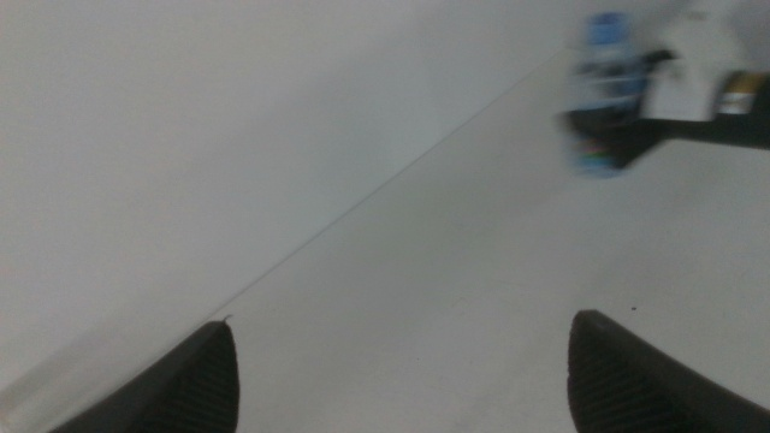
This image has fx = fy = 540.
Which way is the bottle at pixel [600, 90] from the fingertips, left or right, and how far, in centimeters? 18.7cm right
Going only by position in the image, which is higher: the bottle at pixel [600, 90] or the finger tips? The bottle at pixel [600, 90]
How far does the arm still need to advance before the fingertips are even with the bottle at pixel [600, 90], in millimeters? About 385mm
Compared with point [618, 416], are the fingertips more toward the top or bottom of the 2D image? Top
